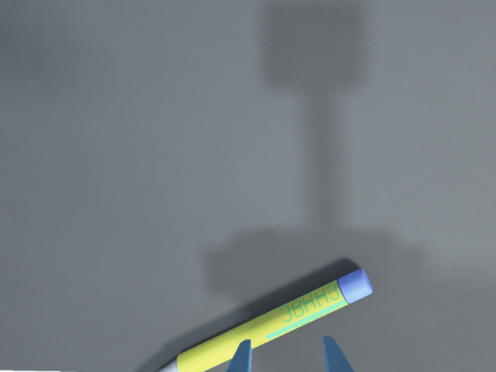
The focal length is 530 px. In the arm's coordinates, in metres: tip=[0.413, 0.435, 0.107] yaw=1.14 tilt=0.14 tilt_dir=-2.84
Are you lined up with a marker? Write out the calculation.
Marker: pixel (274, 322)
Where the gripper would land: (304, 216)
Offset right in the image ≈ -0.015 m
Offset up in the image ≈ -0.047 m
Image right, in the arm's axes = (cos(yaw), sin(yaw)) = (cos(1.14), sin(1.14)) = (0.418, 0.909)
Image up, in the arm's axes = (-sin(yaw), cos(yaw)) = (-0.909, 0.418)
Move = offset right × image right + offset up × image up = -0.015 × (0.418, 0.909) + (-0.047) × (-0.909, 0.418) = (0.036, -0.033) m
New position = tip + move = (0.413, 0.435) + (0.036, -0.033) = (0.449, 0.402) m
Distance to move = √(0.036² + (-0.033)²) = 0.049 m
Lined up (within 0.02 m)? 0.049 ≥ 0.02, so no
